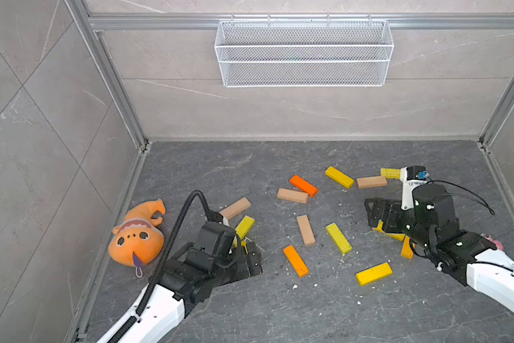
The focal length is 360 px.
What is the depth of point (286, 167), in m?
1.162
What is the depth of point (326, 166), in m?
1.161
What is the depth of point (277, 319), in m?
0.857
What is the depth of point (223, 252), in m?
0.638
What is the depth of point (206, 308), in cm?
87.5
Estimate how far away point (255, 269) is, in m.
0.742
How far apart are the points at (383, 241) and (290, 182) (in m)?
0.326
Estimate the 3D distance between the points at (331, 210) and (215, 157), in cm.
42.2
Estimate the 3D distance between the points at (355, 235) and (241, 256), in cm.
38.7
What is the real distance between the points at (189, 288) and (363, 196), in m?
0.654
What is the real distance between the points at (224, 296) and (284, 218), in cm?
26.7
